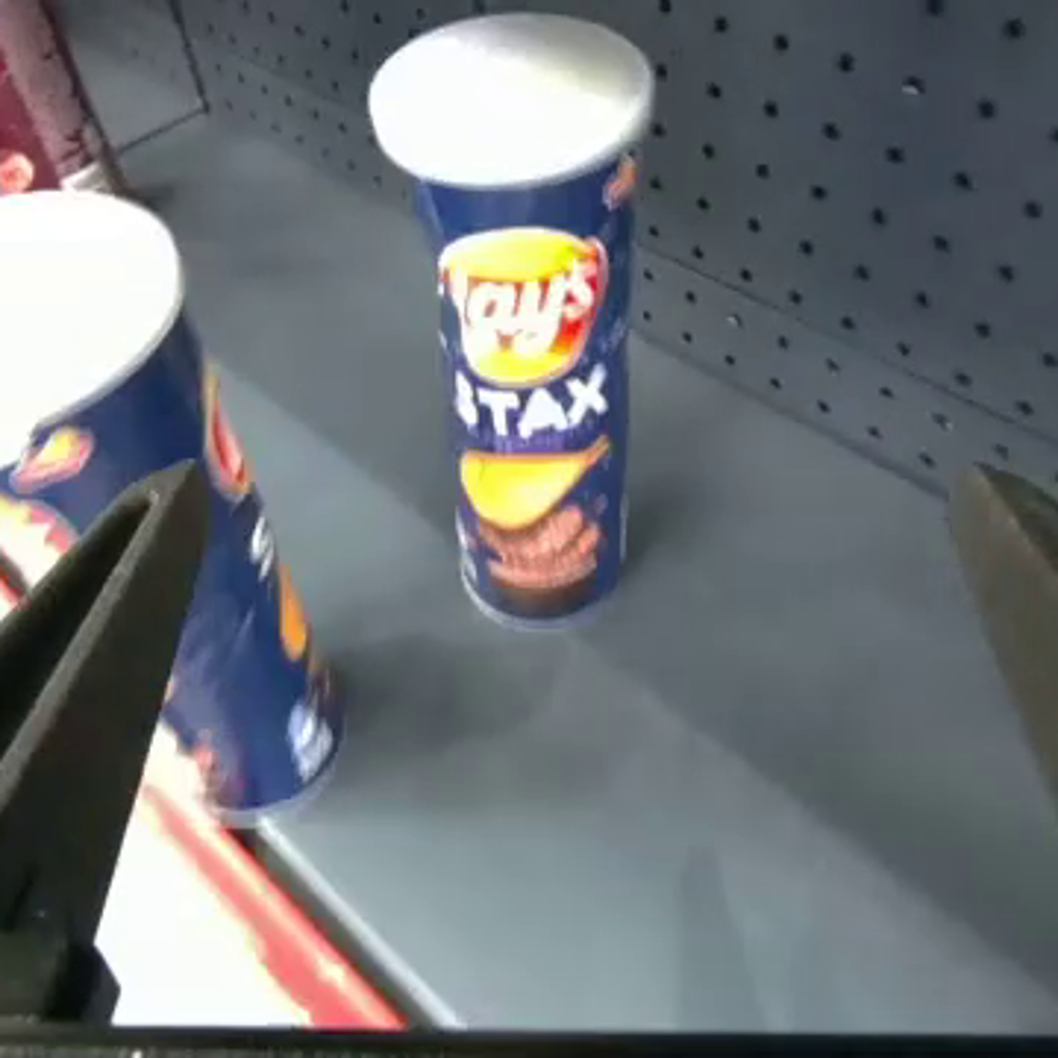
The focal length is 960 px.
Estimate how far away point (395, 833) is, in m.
0.328
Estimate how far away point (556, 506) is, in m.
0.319
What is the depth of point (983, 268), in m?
0.340
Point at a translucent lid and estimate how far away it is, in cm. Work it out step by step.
Location: (512, 98)
Endpoints: (371, 101), (650, 101)
Size in pixels = 650 − 371 = 279 px
Physical size ≈ 6.7 cm
Distance from the camera = focal length × physical size / size in pixels = 960 × 6.7 / 279 = 23.1 cm
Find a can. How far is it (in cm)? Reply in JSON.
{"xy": [10, 354], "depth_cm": 17.6}
